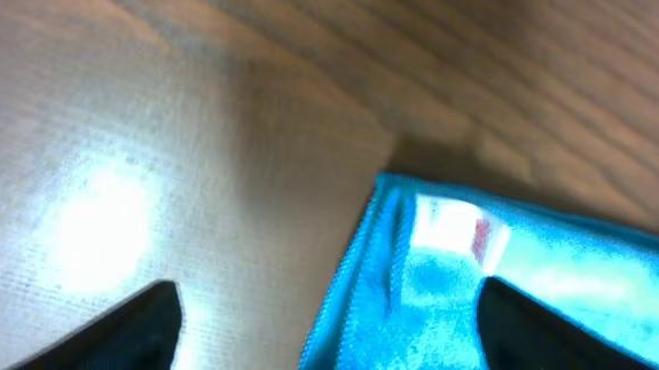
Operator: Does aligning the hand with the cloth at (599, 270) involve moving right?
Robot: Yes.
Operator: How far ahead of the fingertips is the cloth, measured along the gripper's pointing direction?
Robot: Roughly 6.0 cm.
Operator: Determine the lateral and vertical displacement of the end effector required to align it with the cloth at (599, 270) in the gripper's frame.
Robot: Right: 12.8 cm, down: 4.6 cm.
